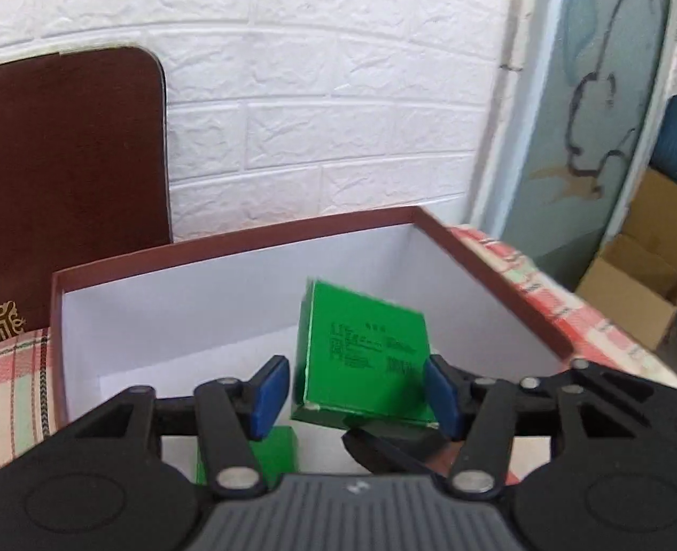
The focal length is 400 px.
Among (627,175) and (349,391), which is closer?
(349,391)

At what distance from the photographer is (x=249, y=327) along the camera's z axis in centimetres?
31.1

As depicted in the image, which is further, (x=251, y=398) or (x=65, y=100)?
(x=65, y=100)

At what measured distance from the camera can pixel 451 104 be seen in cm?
50.0

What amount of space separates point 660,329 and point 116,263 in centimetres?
119.0

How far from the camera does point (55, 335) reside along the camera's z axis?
0.549 ft

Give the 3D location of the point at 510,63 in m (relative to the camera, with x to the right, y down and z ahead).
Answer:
(0.257, -0.320, 0.499)

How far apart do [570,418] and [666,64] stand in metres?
1.466

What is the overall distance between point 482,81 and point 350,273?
1.275ft

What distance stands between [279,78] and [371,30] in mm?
120

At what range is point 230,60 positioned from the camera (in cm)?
31.4

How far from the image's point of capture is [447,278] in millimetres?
310

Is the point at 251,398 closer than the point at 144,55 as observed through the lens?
Yes

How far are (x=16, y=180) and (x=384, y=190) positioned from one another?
16.87 inches

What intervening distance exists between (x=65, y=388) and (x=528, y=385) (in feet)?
0.642

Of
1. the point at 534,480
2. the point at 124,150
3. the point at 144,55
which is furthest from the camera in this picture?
the point at 124,150

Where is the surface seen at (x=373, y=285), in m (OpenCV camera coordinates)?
(0.031, 0.009, 0.355)

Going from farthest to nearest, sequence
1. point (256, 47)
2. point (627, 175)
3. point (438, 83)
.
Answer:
point (627, 175) > point (438, 83) > point (256, 47)

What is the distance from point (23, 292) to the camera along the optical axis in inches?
10.90

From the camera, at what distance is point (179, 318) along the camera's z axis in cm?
26.5

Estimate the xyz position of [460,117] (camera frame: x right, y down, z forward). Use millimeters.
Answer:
(174, -228, 524)

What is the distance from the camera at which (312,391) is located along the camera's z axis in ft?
0.409

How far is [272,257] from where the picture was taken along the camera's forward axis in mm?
280
